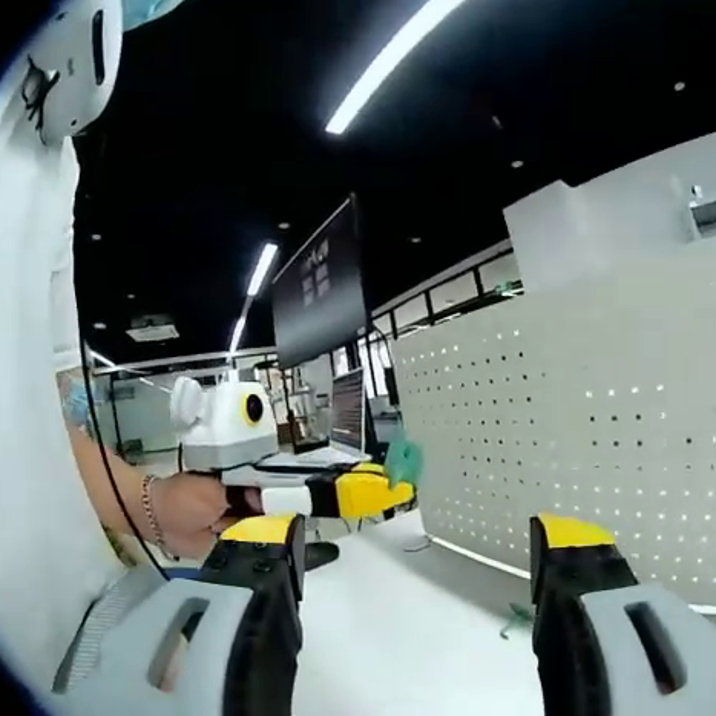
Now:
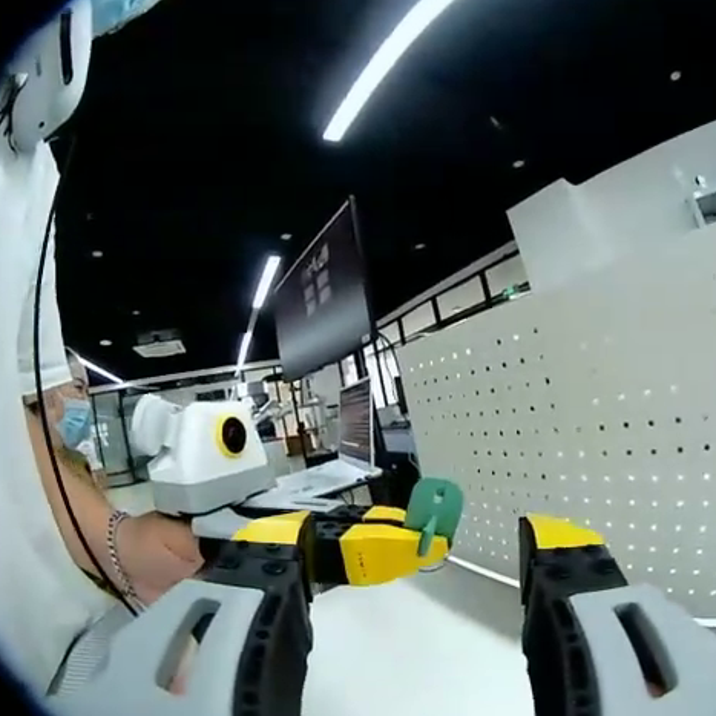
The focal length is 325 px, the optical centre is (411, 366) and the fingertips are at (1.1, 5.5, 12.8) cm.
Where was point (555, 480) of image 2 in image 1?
[544, 469]
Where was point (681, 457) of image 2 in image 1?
[665, 450]
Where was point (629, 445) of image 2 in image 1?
[616, 437]
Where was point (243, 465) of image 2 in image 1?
[260, 432]
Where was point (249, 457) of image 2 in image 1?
[264, 426]
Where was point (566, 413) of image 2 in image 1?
[555, 406]
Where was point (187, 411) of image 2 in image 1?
[217, 391]
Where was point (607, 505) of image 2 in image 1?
[596, 492]
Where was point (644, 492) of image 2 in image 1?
[630, 481]
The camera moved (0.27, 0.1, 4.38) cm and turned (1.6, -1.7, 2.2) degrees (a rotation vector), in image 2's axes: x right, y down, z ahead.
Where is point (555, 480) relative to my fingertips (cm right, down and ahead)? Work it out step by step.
Match in image 1: (544, 469)
Lens distortion: too large to triangulate
Depth by eye ≈ 30.7 cm
Right of the camera ≈ 15.4 cm
Down from the camera ≈ 12.2 cm
Offset = (right, down, depth) − fingertips = (15.4, 12.2, 30.7) − (1.1, 5.5, 12.8) = (14.3, 6.7, 17.9) cm
Between the fingers? no
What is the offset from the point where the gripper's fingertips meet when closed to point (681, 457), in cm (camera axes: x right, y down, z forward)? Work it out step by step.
Match in image 1: (665, 450)
Lens distortion: too large to triangulate
Depth by eye ≈ 19.2 cm
Right of the camera ≈ 22.4 cm
Down from the camera ≈ 7.6 cm
Offset = (right, down, depth) − fingertips = (22.4, 7.6, 19.2) − (1.1, 5.5, 12.8) = (21.3, 2.1, 6.4) cm
Between the fingers? no
